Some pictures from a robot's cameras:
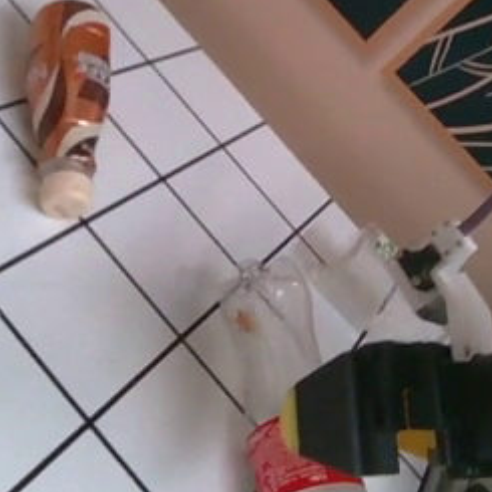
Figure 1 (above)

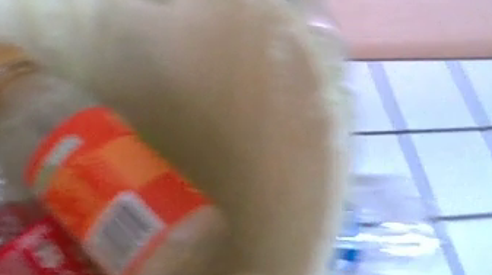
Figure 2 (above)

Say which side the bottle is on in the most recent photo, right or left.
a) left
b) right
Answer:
a
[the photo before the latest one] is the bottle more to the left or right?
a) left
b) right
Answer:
a
